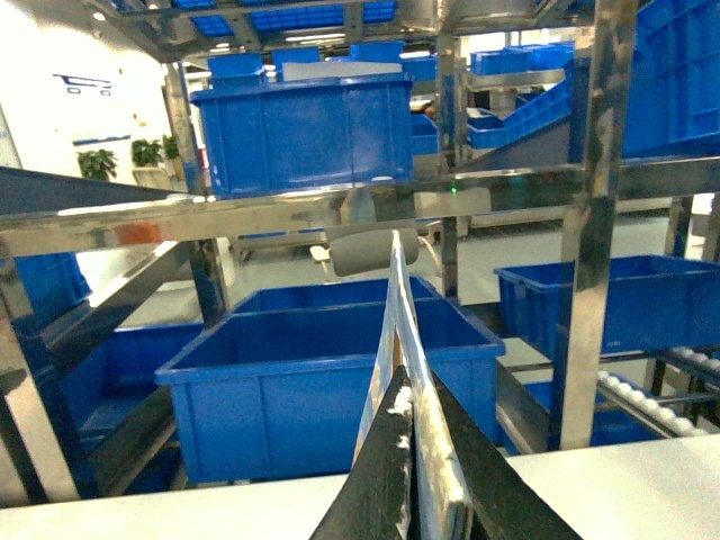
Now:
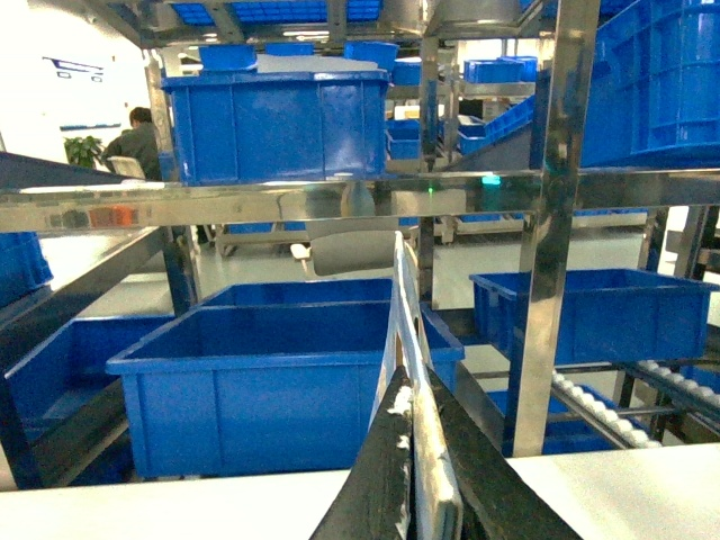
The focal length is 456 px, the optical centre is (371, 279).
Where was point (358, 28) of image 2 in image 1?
[373, 29]
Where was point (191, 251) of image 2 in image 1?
[217, 258]
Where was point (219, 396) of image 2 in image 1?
[266, 401]
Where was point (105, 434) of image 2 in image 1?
[150, 443]
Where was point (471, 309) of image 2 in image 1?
[497, 304]
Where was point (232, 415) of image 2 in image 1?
[279, 419]
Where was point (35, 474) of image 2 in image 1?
[94, 481]
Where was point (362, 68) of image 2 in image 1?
[387, 70]
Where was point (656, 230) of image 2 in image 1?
[682, 214]
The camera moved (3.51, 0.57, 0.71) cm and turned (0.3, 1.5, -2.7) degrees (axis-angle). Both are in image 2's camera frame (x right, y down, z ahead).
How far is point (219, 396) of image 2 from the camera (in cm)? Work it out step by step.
In image 1: (266, 401)
Lens distortion: small
Without the rotation = (266, 401) rotated by (-0.3, -1.5, 2.7) degrees = (247, 399)
Disparity in x = 247 - 219 = 28 px
Pixels from centre = 247 - 371 = -124 px
Depth = (focal length · move right - pixels from centre · move ahead) / disparity = (456 · 3.51 - (-124) · 0.71) / 28 = (1600.56 - (-88.04)) / 28 = 1688.6 / 28 = 60.3 cm
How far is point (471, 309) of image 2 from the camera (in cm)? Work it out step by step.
In image 1: (497, 304)
Lens distortion: small
Without the rotation = (497, 304) rotated by (-0.3, -1.5, 2.7) degrees = (483, 312)
Disparity in x = 483 - 471 = 12 px
Pixels from centre = 483 - 371 = 112 px
Depth = (focal length · move right - pixels from centre · move ahead) / disparity = (456 · 3.51 - 112 · 0.71) / 12 = (1600.56 - 79.52) / 12 = 1521.04 / 12 = 126.8 cm
